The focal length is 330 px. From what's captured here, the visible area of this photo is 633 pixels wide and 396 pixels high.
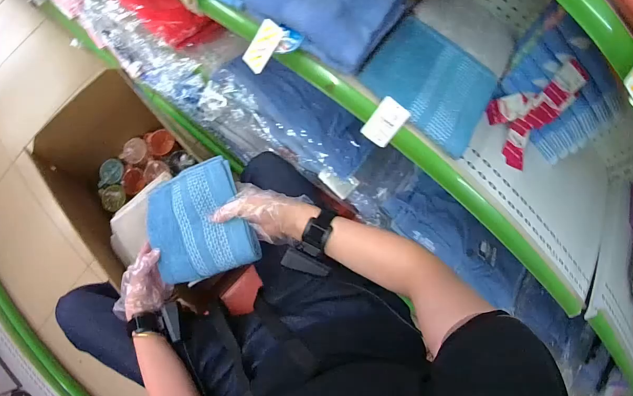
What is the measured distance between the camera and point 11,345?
65.0 cm

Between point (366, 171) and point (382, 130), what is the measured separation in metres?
0.226

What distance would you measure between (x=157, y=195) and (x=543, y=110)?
2.130 ft

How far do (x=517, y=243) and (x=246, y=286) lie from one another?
48.9 centimetres

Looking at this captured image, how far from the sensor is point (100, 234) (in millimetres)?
794

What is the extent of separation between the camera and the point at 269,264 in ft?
1.999

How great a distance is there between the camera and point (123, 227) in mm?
653

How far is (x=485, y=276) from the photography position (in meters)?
0.652

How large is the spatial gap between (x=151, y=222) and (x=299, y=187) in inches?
12.22

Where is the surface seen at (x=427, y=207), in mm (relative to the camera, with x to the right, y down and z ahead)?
(242, 26, 677)

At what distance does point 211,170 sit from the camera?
458 mm

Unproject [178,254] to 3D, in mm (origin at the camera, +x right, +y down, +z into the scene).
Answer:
(-208, 92, 464)

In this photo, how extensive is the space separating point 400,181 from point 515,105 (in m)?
0.300

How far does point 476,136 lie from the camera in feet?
1.546

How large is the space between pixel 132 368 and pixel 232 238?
12.57 inches

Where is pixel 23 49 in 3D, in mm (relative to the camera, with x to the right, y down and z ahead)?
(-1431, -705, 985)

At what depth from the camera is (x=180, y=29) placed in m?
0.638

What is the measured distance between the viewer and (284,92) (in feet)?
2.117
